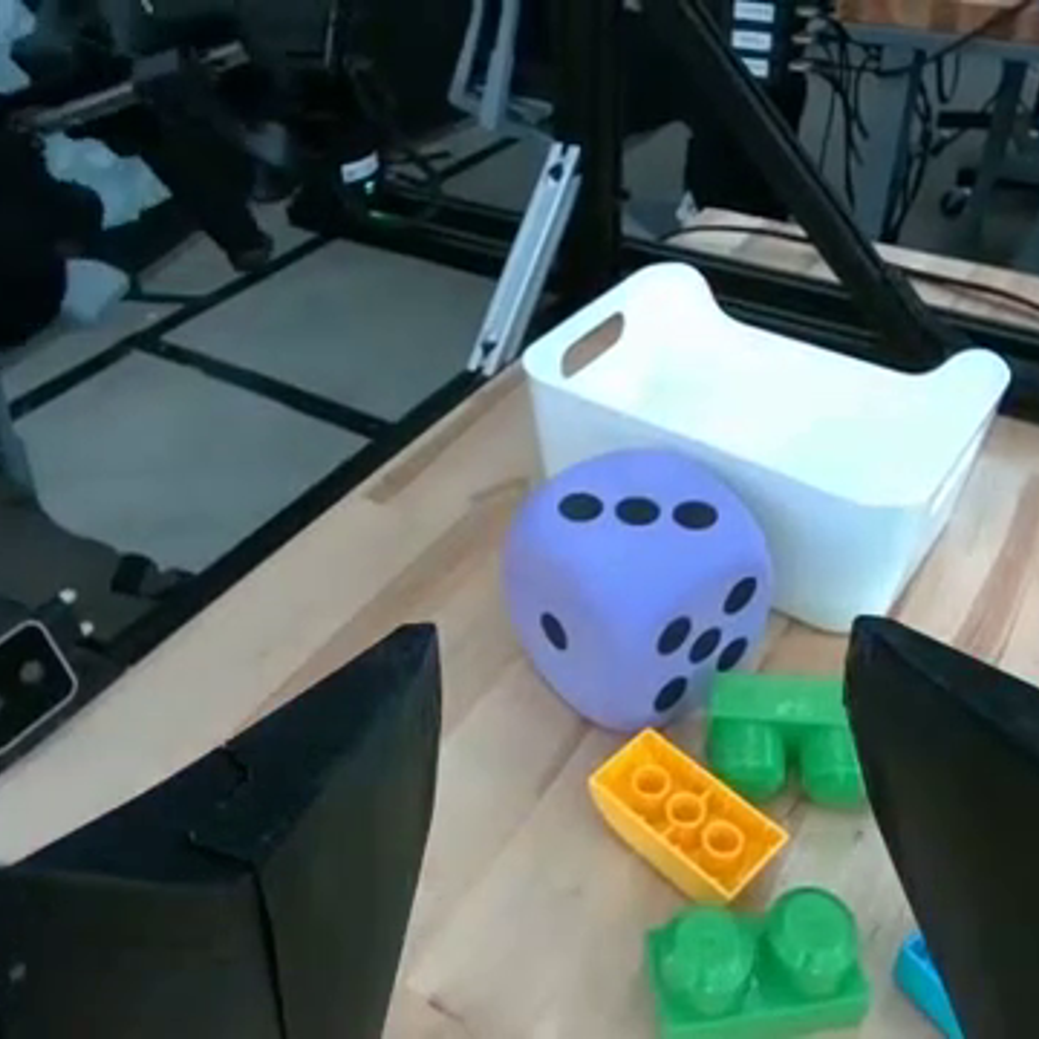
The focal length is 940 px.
> Width of the purple die please. Answer in metres.
0.102
